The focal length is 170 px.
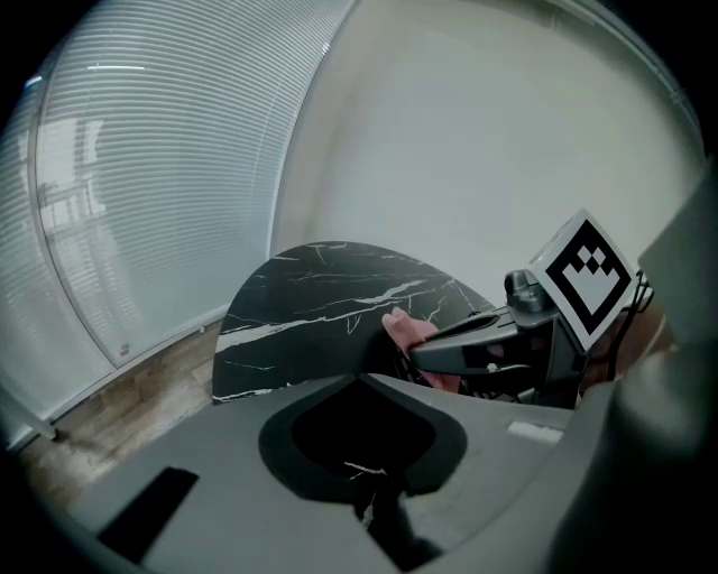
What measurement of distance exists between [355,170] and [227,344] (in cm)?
110.9

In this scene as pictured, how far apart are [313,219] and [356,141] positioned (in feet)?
1.948

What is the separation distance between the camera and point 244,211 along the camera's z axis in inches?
29.20

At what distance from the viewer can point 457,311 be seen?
1.289ft

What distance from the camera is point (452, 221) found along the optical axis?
31.45 inches

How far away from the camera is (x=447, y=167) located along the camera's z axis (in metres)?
0.712

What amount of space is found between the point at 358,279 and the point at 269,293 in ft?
0.587

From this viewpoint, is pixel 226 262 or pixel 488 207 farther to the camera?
pixel 226 262

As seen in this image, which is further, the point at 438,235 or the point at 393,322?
the point at 438,235

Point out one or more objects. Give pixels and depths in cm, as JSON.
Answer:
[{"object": "cloth", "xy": [402, 331], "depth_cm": 16.9}, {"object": "table", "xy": [324, 303], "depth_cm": 24.8}]

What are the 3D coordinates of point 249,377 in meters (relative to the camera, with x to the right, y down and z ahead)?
(-0.097, 0.080, 0.125)

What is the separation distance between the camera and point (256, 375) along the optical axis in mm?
130

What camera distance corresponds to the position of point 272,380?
0.431ft

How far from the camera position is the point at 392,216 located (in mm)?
938

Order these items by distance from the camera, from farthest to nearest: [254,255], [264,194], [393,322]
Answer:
1. [254,255]
2. [264,194]
3. [393,322]

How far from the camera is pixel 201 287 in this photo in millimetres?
715

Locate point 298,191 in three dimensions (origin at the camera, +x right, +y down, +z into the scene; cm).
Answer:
(-37.7, -60.9, 94.9)

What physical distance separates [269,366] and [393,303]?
0.767ft
